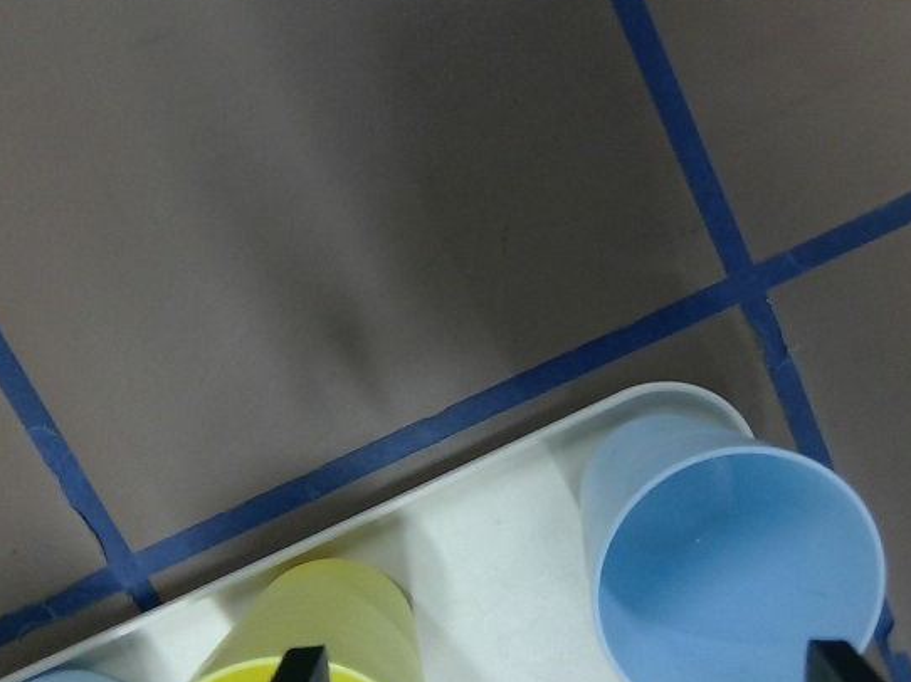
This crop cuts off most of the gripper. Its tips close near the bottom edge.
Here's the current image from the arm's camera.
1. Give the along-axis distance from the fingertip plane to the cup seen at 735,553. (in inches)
About 4.0 in
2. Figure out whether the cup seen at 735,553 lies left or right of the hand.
Right
